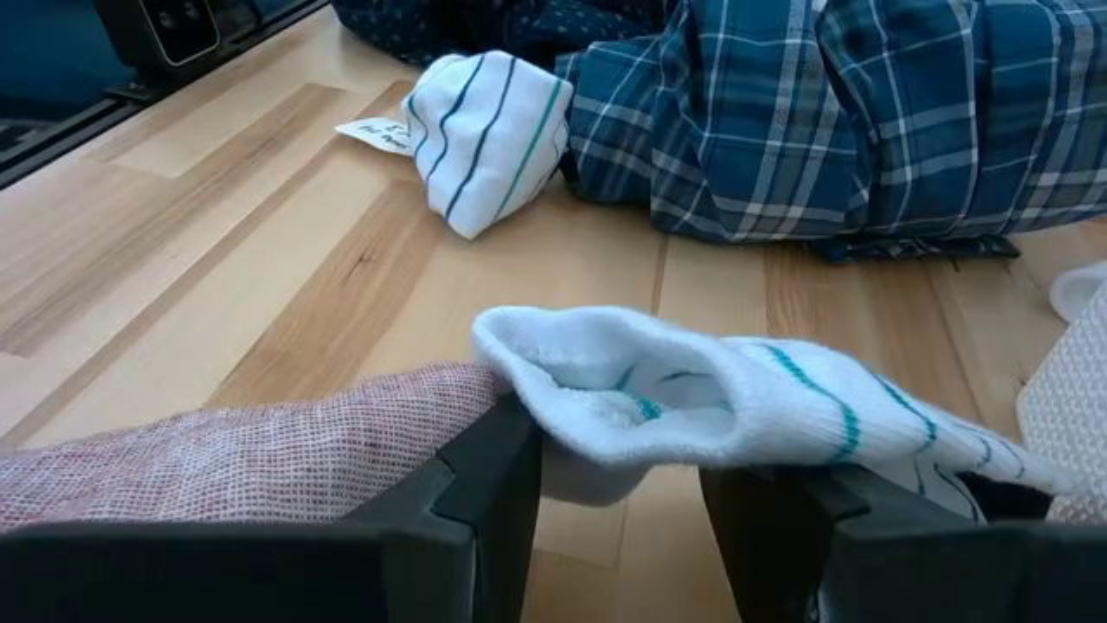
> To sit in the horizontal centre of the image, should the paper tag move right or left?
right
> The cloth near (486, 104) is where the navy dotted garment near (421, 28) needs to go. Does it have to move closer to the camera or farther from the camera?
closer
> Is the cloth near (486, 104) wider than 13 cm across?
no
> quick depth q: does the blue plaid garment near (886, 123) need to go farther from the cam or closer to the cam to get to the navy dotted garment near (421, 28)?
farther
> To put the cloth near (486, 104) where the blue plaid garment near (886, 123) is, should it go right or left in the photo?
right
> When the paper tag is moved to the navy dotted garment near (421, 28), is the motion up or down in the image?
up
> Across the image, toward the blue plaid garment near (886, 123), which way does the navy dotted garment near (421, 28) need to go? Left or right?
right
